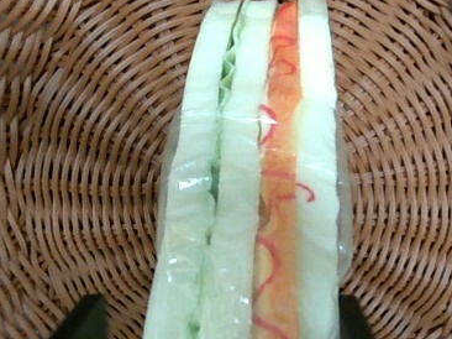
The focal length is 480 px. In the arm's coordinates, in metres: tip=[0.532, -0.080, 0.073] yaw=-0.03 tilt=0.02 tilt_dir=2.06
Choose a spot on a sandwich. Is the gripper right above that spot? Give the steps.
Sandwich: at (252, 249)
Going straight down, the gripper lands at: (223, 311)
Error right in the picture ≈ 0.011 m
Error up in the picture ≈ 0.033 m
Picture right, in the arm's axes = (cos(yaw), sin(yaw)) = (cos(-0.03), sin(-0.03)) = (1.000, -0.030)
Picture up, in the arm's axes = (-sin(yaw), cos(yaw)) = (0.030, 1.000)
Move = error right × picture right + error up × picture up = 0.011 × (1.000, -0.030) + 0.033 × (0.030, 1.000) = (0.012, 0.033) m
Goal = tip + move = (0.532, -0.080) + (0.012, 0.033) = (0.544, -0.047) m
Length of the move = √(0.012² + 0.033²) = 0.035 m
Lined up (within 0.02 m)? 0.035 ≥ 0.02, so no
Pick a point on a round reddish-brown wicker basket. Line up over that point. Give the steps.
Round reddish-brown wicker basket: at (8, 137)
Going straight down, the gripper lands at: (223, 311)
Error right in the picture ≈ -0.101 m
Error up in the picture ≈ 0.054 m
Picture right, in the arm's axes = (cos(yaw), sin(yaw)) = (cos(-0.03), sin(-0.03)) = (1.000, -0.030)
Picture up, in the arm's axes = (-sin(yaw), cos(yaw)) = (0.030, 1.000)
Move = error right × picture right + error up × picture up = -0.101 × (1.000, -0.030) + 0.054 × (0.030, 1.000) = (-0.099, 0.057) m
Goal = tip + move = (0.532, -0.080) + (-0.099, 0.057) = (0.433, -0.023) m
Length of the move = √((-0.099)² + 0.057²) = 0.114 m
Lined up before moving (within 0.02 m)? 0.114 ≥ 0.02, so no
